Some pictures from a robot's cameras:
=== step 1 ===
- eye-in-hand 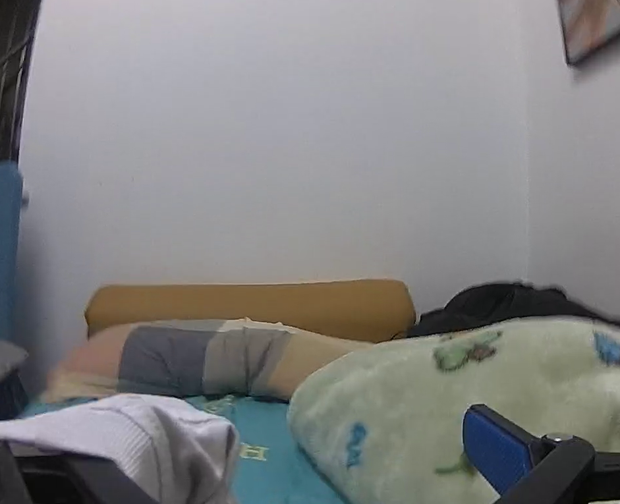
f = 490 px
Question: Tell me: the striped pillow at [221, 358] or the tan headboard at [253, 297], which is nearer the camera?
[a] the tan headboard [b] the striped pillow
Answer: b

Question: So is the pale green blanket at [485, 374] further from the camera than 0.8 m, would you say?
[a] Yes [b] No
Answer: b

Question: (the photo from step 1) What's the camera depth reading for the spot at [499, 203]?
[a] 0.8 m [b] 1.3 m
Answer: b

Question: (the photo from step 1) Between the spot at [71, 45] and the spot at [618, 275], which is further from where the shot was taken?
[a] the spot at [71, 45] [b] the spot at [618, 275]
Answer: a

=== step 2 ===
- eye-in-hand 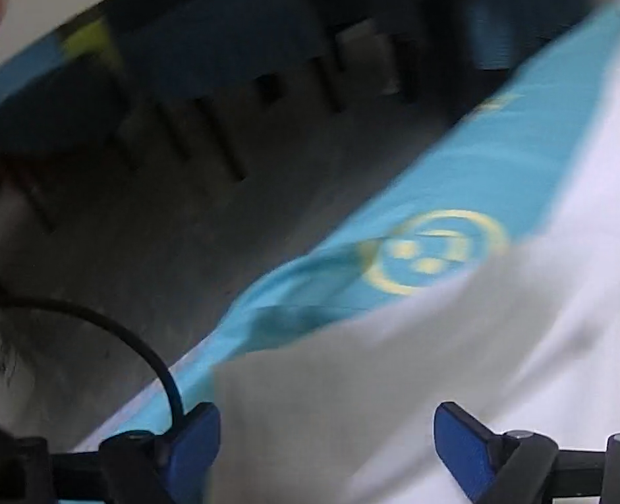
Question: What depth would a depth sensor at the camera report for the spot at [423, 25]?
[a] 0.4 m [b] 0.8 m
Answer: b

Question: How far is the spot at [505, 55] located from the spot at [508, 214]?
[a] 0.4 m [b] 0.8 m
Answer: b

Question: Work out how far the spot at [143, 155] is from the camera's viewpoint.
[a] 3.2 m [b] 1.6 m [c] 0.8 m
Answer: b

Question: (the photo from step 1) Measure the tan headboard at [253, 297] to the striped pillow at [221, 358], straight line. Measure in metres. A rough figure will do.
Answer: 0.4 m

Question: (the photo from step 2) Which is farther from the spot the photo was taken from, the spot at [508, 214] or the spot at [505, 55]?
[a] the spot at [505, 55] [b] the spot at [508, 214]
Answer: a

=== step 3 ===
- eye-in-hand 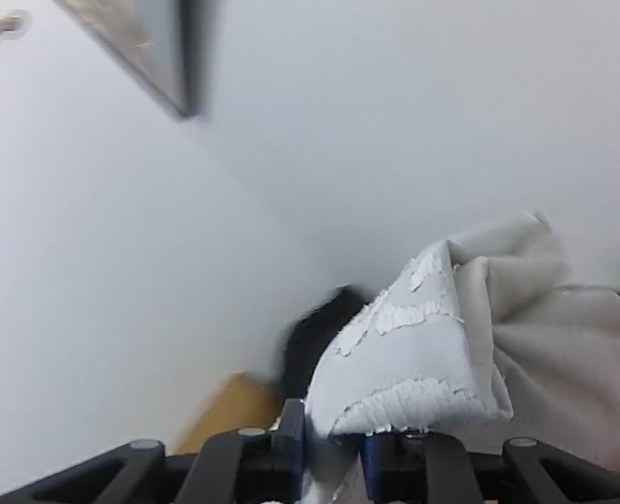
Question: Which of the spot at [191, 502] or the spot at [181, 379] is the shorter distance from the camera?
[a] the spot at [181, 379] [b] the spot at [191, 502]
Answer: b

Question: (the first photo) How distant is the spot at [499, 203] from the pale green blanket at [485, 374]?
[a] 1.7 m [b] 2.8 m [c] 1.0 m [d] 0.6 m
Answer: c

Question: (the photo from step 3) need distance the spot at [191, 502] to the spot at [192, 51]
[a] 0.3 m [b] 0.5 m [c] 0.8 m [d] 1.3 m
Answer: c

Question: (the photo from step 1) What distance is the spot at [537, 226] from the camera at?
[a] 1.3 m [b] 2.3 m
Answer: a

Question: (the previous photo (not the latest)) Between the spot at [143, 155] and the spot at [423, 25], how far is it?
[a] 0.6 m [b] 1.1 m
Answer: b

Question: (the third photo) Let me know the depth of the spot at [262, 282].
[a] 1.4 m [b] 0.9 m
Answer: a

